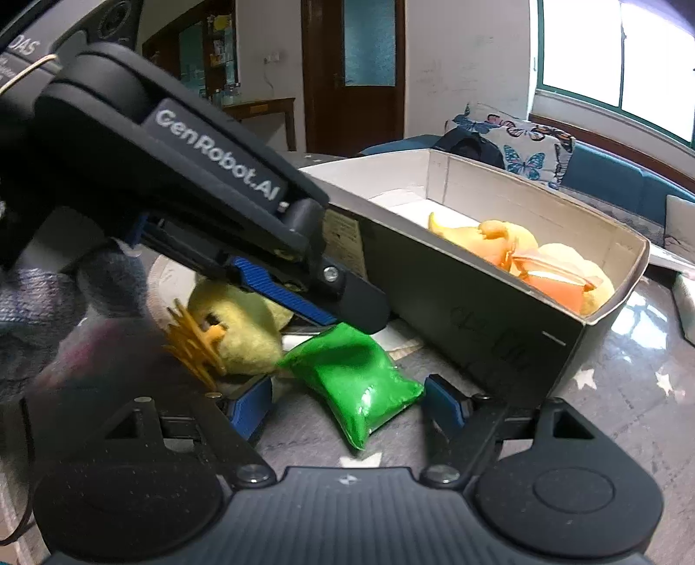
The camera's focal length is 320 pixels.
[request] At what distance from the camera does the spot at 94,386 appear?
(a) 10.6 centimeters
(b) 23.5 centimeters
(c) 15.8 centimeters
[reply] (c) 15.8 centimeters
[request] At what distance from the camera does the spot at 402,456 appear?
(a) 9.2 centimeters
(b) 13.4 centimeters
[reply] (b) 13.4 centimeters
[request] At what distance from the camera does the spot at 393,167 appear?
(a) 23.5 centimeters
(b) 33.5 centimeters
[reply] (b) 33.5 centimeters
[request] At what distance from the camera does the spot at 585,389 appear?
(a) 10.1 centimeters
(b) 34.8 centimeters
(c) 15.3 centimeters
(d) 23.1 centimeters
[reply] (c) 15.3 centimeters
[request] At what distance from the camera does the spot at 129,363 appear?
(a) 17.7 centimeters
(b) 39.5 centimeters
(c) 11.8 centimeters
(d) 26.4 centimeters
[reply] (a) 17.7 centimeters
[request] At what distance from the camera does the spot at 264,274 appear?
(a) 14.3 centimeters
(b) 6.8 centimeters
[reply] (a) 14.3 centimeters
